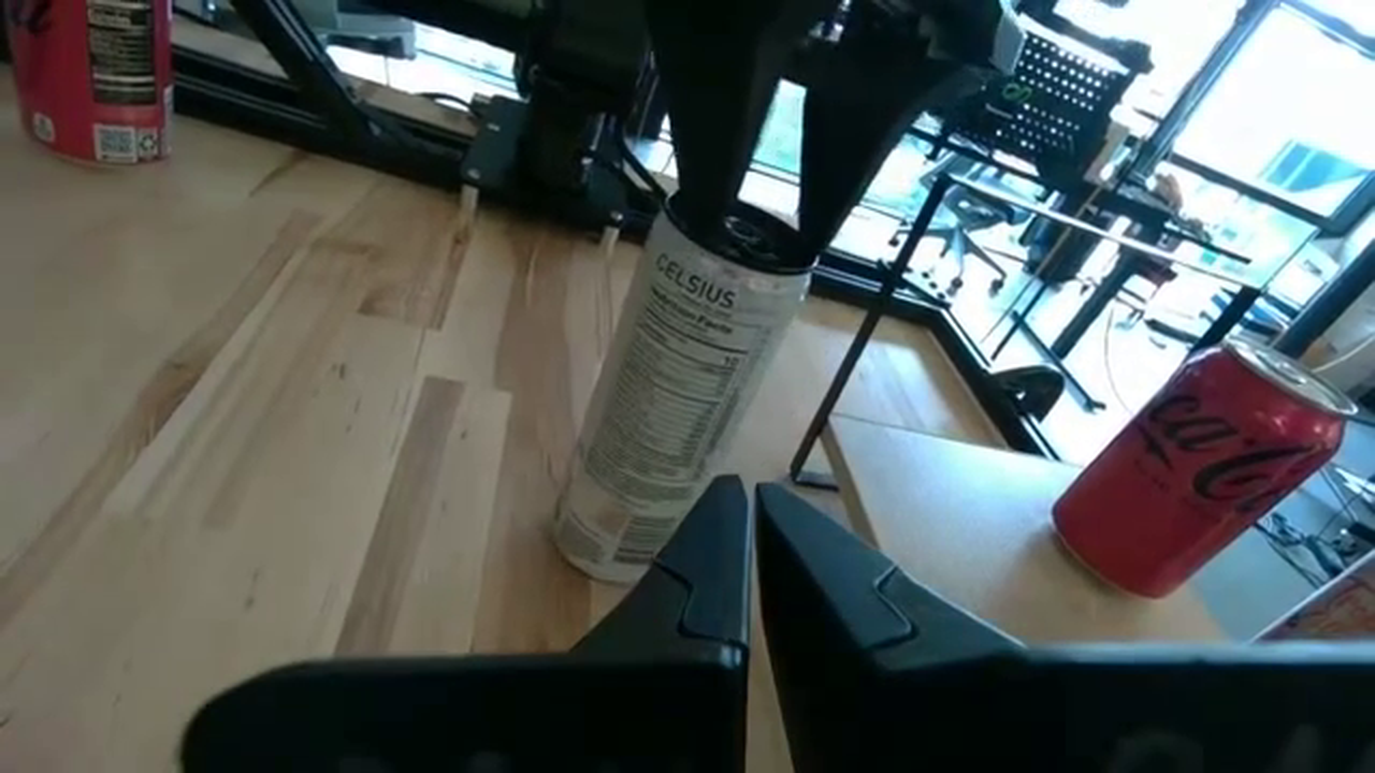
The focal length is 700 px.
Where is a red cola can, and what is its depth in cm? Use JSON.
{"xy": [1193, 473], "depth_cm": 29.8}
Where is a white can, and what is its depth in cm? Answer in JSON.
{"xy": [677, 398], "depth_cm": 23.6}
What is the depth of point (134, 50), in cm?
35.8
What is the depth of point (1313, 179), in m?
3.87
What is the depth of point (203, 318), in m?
0.33
